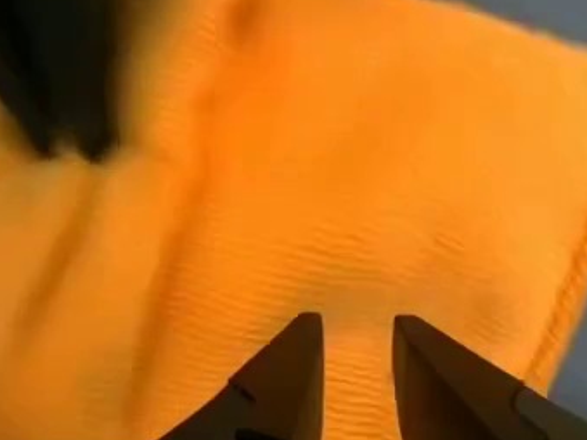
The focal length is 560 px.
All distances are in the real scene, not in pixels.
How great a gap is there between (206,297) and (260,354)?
54 mm

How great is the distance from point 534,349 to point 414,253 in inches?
1.40

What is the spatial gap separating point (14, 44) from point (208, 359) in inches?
3.21

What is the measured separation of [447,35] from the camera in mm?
145

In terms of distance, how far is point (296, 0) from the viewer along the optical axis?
151 millimetres

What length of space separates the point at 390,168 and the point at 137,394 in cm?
8.2

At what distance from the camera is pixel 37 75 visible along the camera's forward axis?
126mm

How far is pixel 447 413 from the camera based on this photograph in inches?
2.90

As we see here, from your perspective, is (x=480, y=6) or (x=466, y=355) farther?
(x=480, y=6)

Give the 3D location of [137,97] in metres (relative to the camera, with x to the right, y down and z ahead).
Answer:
(-0.038, -0.029, 0.137)

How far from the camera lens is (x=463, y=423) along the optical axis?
6.9cm

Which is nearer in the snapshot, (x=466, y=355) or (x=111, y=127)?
(x=466, y=355)

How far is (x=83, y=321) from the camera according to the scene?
0.427 ft

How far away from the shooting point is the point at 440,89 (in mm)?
144

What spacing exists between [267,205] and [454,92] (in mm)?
55

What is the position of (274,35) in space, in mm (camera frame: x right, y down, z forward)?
(-5, -48, 149)

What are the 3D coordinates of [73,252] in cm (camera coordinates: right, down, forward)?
(-5.2, 0.8, 13.3)

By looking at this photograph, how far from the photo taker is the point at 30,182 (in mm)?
137

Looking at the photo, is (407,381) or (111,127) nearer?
(407,381)

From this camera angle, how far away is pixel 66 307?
0.428ft

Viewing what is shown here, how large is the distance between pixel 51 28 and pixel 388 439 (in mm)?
116
